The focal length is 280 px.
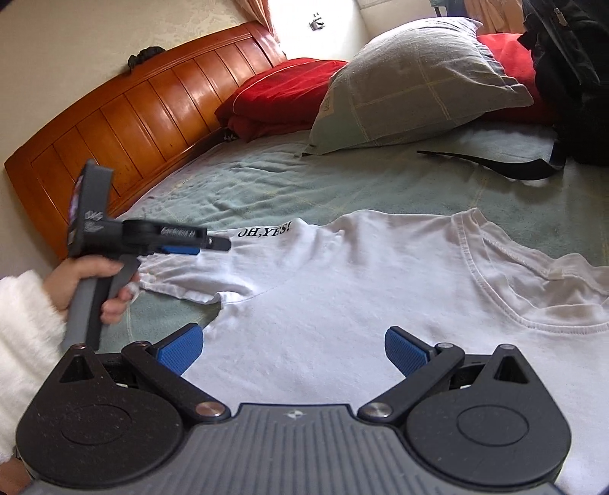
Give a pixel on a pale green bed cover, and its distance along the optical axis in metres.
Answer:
[267, 183], 0.525 metres

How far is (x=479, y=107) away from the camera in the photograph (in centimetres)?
30.9

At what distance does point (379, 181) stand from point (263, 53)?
1.36m

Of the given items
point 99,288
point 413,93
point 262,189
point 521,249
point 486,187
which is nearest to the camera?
point 521,249

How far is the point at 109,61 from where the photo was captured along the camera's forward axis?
0.83 meters

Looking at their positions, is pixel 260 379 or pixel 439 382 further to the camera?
pixel 260 379

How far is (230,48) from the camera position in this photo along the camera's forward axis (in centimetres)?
112.2

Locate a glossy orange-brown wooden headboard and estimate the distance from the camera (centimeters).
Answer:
(133, 114), 94.9 centimeters

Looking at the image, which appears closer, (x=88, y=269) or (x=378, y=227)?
(x=88, y=269)

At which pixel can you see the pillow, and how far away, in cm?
(419, 84), 36.3 cm

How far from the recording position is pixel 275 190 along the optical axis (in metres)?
0.48

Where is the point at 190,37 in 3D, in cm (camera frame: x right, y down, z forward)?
(-52.7, -112.7, 102.7)

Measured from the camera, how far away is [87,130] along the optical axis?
0.84 m

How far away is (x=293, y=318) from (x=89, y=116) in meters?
1.23

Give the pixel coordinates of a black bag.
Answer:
(571, 76)

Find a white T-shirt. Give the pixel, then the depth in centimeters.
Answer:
(343, 305), 22.4 centimeters

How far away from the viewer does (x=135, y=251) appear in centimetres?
23.6

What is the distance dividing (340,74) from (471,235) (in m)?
0.50

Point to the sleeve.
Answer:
(23,343)

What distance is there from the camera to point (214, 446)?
0.146 ft

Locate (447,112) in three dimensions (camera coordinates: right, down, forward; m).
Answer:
(0.237, -0.230, 0.350)

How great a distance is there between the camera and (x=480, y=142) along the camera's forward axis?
0.34 metres

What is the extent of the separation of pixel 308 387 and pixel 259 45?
5.366ft
